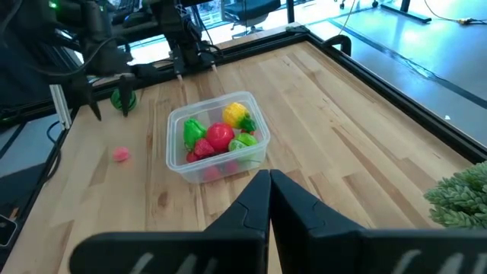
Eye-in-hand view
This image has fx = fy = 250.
### What does the red tomato at (221, 135) measure across?
[A] 14 mm
[B] 8 mm
[C] 48 mm
[D] 26 mm
[C] 48 mm

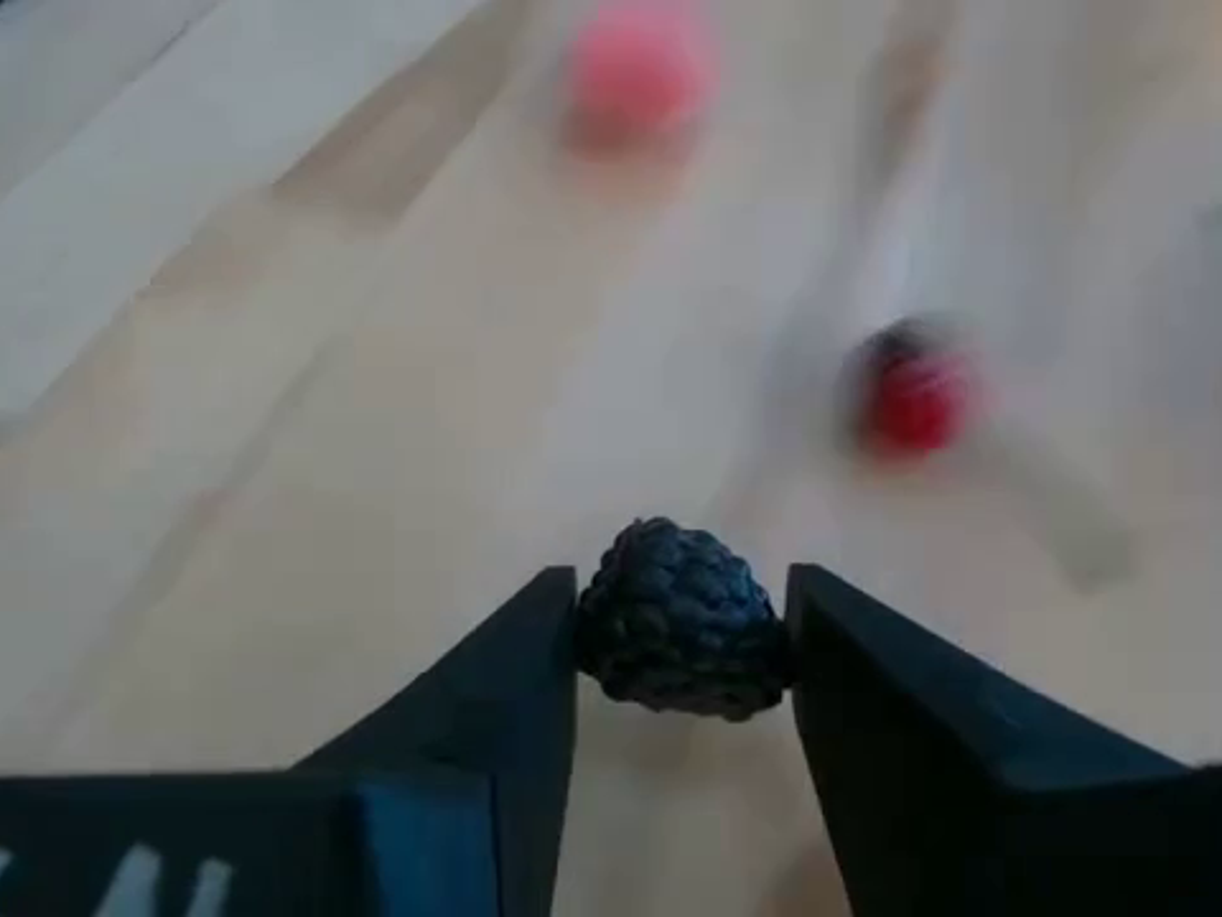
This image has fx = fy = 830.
### What does the small dark bumpy berry at (681, 632) measure across?
[A] 25 mm
[B] 97 mm
[C] 50 mm
[A] 25 mm

